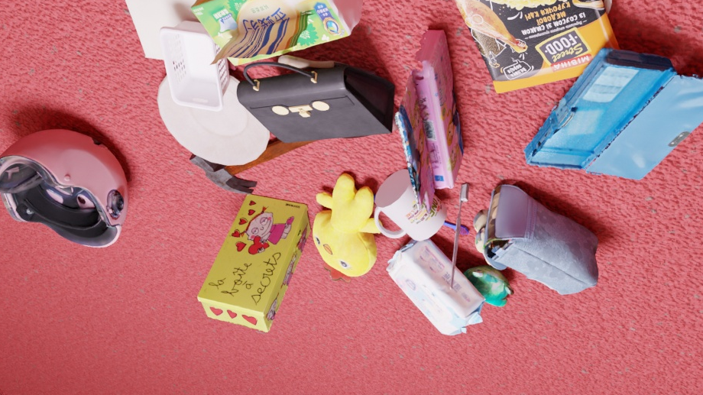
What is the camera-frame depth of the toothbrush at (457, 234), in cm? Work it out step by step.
Edge pixels: (466, 183), (451, 287)
Physical span parallel to the image plane ≈ 15.4 cm
Span in the image = √((466 - 451)² + (287 - 183)²) = 105 px
Focal length ≈ 700 px
Distance = focal length × physical span / span in the image = 700 × 15.4 / 105 = 102.7 cm
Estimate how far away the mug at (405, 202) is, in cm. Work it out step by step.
Edge pixels: (379, 186), (433, 235)
Physical span parallel to the image plane ≈ 11.5 cm
Span in the image = √((433 - 379)² + (235 - 186)²) = 73 px
Distance = focal length × physical span / span in the image = 700 × 11.5 / 73 = 110.3 cm
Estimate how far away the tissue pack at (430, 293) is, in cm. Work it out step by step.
Edge pixels: (406, 244), (479, 323)
Physical span parallel to the image plane ≈ 18.3 cm
Span in the image = √((479 - 406)² + (323 - 244)²) = 108 px
Distance = focal length × physical span / span in the image = 700 × 18.3 / 108 = 118.6 cm
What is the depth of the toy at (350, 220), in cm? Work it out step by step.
Edge pixels: (340, 174), (358, 277)
Physical span parallel to the image plane ≈ 17.6 cm
Span in the image = √((358 - 340)² + (277 - 174)²) = 105 px
Distance = focal length × physical span / span in the image = 700 × 17.6 / 105 = 117.3 cm
